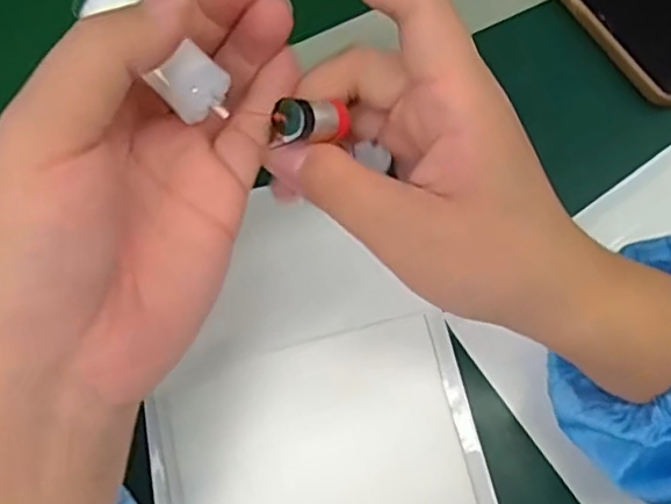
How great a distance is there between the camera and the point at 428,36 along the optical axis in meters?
0.22

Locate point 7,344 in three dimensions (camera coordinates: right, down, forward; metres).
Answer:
(-0.087, 0.024, 0.177)

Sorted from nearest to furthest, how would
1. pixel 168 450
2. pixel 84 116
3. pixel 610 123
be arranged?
pixel 84 116
pixel 168 450
pixel 610 123

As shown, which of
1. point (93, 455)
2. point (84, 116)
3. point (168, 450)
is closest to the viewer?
point (84, 116)

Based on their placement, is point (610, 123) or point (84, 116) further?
point (610, 123)

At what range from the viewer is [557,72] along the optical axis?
0.41 m

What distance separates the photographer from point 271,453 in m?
0.33

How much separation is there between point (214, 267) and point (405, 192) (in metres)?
0.07

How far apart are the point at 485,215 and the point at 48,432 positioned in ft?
0.50

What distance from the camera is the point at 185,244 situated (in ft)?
0.71

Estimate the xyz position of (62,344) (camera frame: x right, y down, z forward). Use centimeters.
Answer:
(-7.5, 2.5, 18.4)

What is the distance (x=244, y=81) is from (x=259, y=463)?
0.614ft

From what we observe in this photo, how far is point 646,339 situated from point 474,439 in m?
0.11

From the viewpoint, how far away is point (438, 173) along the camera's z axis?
0.766 ft

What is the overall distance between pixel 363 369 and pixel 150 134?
6.64 inches

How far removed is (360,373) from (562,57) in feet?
0.75

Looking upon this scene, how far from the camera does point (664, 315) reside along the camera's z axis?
0.25m

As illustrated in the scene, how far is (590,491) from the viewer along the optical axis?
1.057ft

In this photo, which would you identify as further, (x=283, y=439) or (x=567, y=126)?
(x=567, y=126)

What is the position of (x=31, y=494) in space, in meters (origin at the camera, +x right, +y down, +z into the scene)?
(-0.087, 0.070, 0.193)

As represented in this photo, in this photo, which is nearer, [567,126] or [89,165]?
[89,165]

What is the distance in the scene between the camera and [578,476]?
324 millimetres

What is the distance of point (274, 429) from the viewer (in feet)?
1.10
